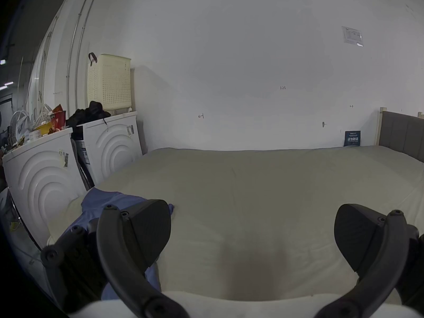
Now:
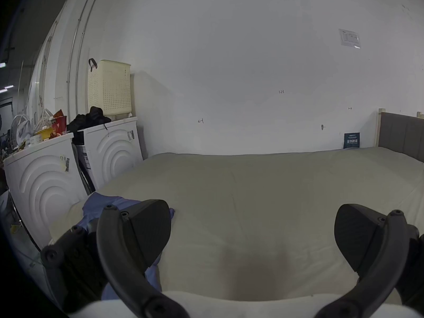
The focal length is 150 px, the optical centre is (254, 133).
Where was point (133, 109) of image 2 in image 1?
[133, 104]
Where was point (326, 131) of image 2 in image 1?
[327, 129]
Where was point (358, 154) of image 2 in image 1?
[358, 152]
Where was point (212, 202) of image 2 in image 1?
[211, 199]
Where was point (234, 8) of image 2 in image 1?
[236, 3]
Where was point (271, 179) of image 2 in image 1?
[271, 176]
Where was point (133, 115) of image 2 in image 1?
[133, 109]
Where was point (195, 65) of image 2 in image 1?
[196, 60]
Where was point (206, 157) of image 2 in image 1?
[206, 152]
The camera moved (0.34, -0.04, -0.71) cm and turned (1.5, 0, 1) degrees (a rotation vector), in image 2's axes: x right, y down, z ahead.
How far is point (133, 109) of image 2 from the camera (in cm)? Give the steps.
In image 1: (133, 104)
Lens distortion: too large to triangulate
Estimated depth ≈ 112.0 cm
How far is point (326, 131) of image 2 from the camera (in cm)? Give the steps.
In image 1: (327, 129)
Lens distortion: too large to triangulate
Estimated depth ≈ 114.1 cm
